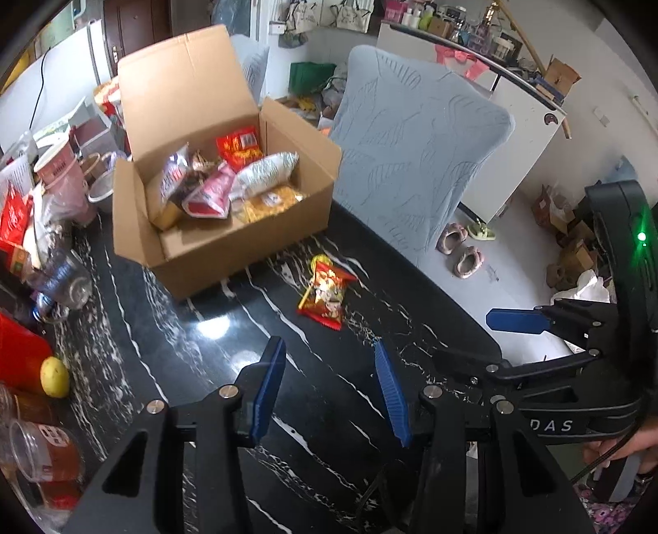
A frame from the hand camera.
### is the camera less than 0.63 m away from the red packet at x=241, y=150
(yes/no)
Yes.

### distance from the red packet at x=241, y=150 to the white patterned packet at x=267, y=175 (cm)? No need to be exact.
11 cm

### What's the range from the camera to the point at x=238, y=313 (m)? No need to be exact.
I'd say 0.28 m.

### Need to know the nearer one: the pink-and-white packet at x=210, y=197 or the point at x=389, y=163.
The pink-and-white packet at x=210, y=197 is nearer the lens.

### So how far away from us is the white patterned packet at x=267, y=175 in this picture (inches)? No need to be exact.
The white patterned packet at x=267, y=175 sits about 12 in away.

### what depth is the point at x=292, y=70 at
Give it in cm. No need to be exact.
About 154 cm from the camera.

